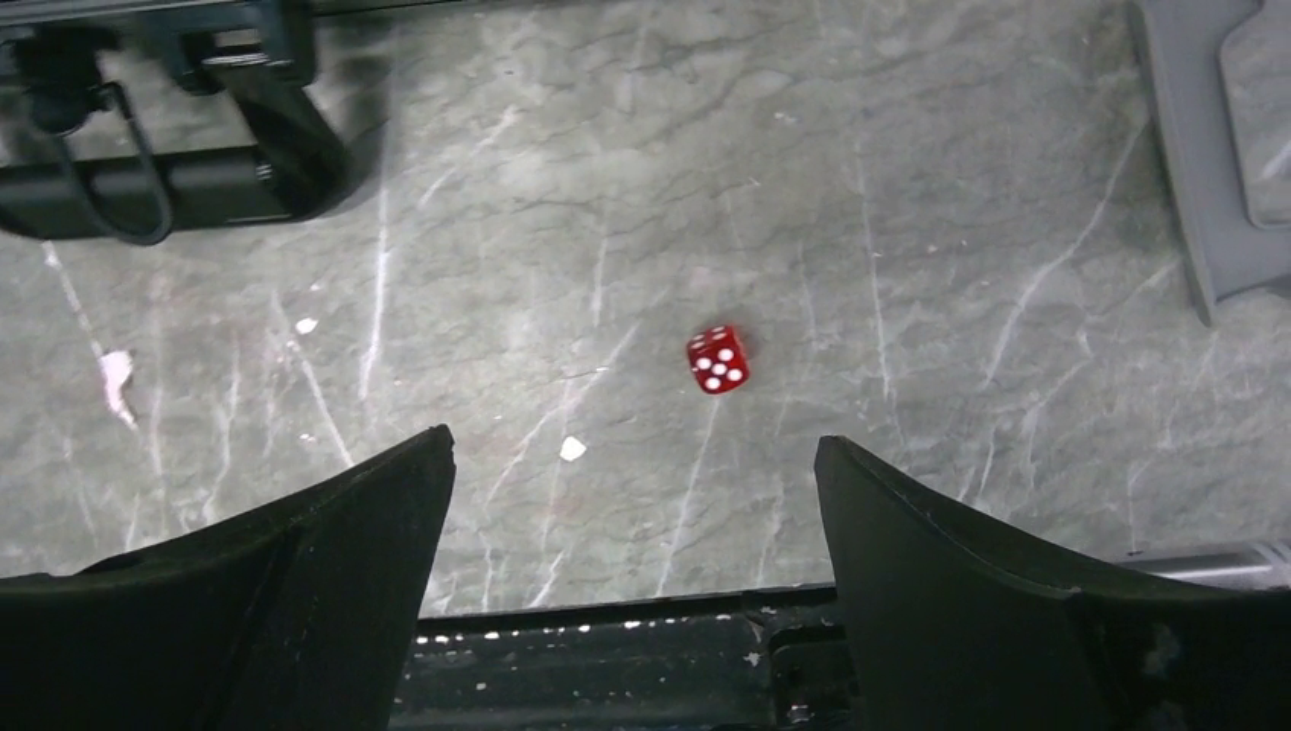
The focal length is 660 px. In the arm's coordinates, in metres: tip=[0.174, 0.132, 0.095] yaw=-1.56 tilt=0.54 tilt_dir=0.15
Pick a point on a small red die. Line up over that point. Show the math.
Small red die: pixel (719, 364)
Spot straight below the gripper: (663, 331)
Gap right in the picture ≈ 0.019 m
Gap up in the picture ≈ -0.006 m
Picture right, in the arm's axes = (cos(yaw), sin(yaw)) = (cos(-1.56), sin(-1.56)) = (0.011, -1.000)
Picture up, in the arm's axes = (-sin(yaw), cos(yaw)) = (1.000, 0.011)
Move = gap right × picture right + gap up × picture up = 0.019 × (0.011, -1.000) + (-0.006) × (1.000, 0.011) = (-0.006, -0.019) m
New position = tip + move = (0.174, 0.132) + (-0.006, -0.019) = (0.168, 0.113) m
Distance to move = √((-0.006)² + (-0.019)²) = 0.01992 m
Already lined up (within 0.02 m)? 0.01992 < 0.02, so yes
